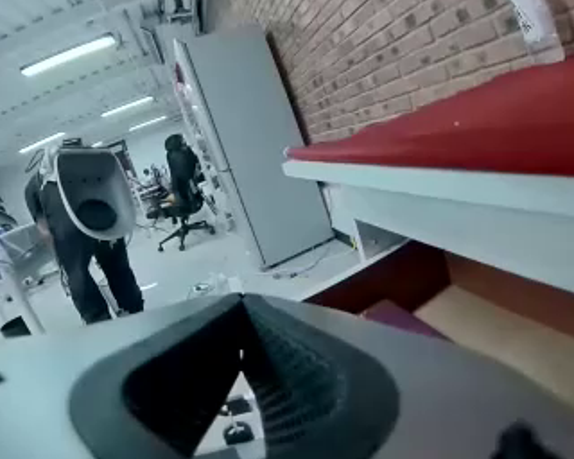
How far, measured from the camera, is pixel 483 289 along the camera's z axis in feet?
1.03

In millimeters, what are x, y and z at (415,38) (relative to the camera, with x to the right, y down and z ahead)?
(410, -543, 658)

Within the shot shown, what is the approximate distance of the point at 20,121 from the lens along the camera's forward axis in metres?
2.79

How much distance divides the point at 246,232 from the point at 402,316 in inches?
55.64

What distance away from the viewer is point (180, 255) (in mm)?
2544

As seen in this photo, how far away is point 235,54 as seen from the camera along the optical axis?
1.34m

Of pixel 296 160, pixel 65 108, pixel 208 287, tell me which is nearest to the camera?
pixel 296 160

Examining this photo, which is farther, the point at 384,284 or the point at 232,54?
the point at 232,54

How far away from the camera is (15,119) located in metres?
2.75

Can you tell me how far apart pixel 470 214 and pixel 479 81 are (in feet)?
2.16

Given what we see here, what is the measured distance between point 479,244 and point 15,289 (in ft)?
5.48

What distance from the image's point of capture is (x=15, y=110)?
270.8cm

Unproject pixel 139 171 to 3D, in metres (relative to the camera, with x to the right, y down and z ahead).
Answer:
(-2.210, -0.805, 3.611)

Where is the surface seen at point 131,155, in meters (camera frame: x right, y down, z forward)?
(-2.311, -1.038, 3.514)

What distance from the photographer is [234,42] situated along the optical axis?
1320mm

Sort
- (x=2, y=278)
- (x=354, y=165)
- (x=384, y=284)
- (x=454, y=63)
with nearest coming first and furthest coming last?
(x=354, y=165) < (x=384, y=284) < (x=454, y=63) < (x=2, y=278)

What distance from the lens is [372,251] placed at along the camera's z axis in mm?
351

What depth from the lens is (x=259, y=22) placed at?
4.801 feet

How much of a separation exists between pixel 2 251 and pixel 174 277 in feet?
4.19

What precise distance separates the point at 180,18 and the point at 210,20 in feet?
1.28

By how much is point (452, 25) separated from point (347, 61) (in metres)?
0.52

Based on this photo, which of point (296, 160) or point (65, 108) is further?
point (65, 108)

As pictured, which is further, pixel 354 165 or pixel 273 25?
pixel 273 25
